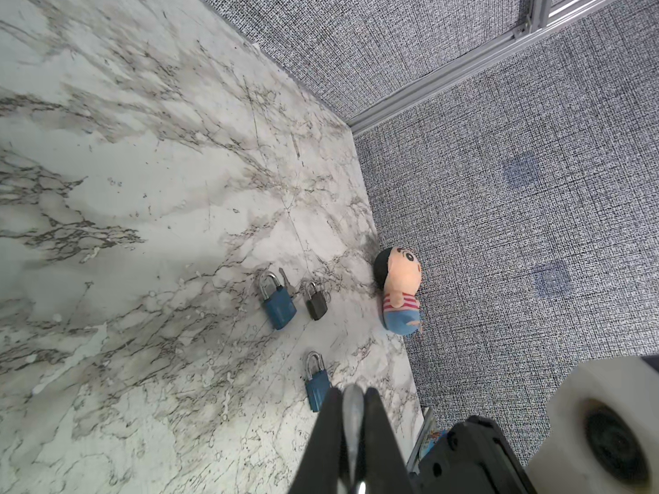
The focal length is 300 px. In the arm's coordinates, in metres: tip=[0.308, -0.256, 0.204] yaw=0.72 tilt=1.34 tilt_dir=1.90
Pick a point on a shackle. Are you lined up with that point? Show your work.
Shackle: at (353, 418)
Going straight down, the gripper lands at: (58, 443)
Offset right in the picture ≈ -0.012 m (measured parallel to the ground, though from here the point appears right of the landing spot)
Offset up in the picture ≈ -0.005 m (measured parallel to the ground, though from here the point appears above the landing spot)
Picture right, in the arm's axes = (cos(yaw), sin(yaw)) = (cos(0.72), sin(0.72)) = (0.752, 0.659)
Picture up, in the arm's axes = (-sin(yaw), cos(yaw)) = (-0.659, 0.752)
Move = offset right × picture right + offset up × picture up = -0.012 × (0.752, 0.659) + (-0.005) × (-0.659, 0.752) = (-0.006, -0.012) m
New position = tip + move = (0.308, -0.256) + (-0.006, -0.012) = (0.302, -0.268) m
Distance to move = √((-0.006)² + (-0.012)²) = 0.013 m
Lined up (within 0.02 m)? 0.013 < 0.02, so yes
